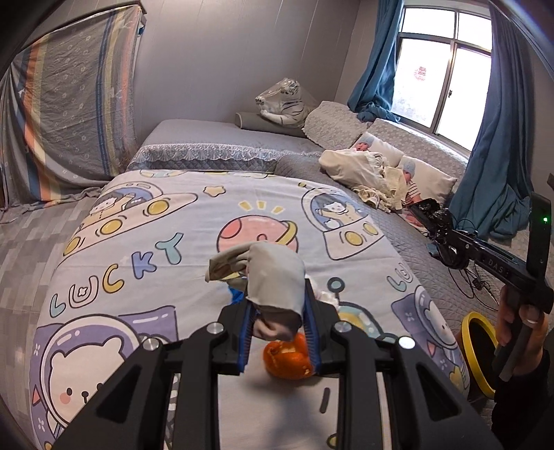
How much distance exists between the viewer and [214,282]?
0.289 metres

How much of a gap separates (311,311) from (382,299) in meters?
0.302

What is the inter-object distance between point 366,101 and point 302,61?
91.0 cm

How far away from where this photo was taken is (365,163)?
1.037 m

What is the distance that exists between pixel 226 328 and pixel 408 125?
217.4 cm

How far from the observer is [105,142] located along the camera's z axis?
45.61 inches

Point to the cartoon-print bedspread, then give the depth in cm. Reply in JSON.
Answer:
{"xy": [145, 222], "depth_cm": 34.8}

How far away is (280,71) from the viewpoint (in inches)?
70.35

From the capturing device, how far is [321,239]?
1.407ft

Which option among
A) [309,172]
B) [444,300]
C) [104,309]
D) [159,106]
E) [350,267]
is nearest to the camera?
[104,309]

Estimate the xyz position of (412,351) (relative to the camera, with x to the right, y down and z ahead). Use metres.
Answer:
(0.047, 0.041, 0.055)

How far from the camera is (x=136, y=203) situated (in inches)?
14.94

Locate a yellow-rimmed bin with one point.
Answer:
[480, 350]

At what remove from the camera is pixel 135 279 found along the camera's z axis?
0.826ft

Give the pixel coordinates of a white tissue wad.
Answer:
[327,298]

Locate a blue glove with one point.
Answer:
(237,294)

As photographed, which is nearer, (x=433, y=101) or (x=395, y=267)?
(x=395, y=267)

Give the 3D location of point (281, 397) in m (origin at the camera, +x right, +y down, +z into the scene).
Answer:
(0.004, 0.174, 0.180)

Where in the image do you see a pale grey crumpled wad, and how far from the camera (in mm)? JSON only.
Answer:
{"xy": [274, 273], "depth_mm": 101}

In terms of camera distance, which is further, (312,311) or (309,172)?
(309,172)

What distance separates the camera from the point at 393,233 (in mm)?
820

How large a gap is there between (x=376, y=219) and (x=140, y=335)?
3.088 ft
